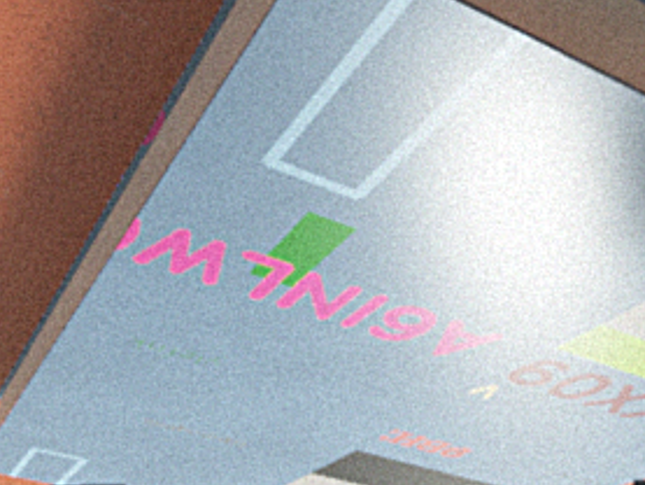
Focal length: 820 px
[INFO] camera range to the book located at 494,239: 12.5 centimeters
[INFO] estimated depth of the point at 105,320: 15.8 centimeters
[INFO] distance between the book located at 494,239 and the point at 105,320: 7.7 centimeters
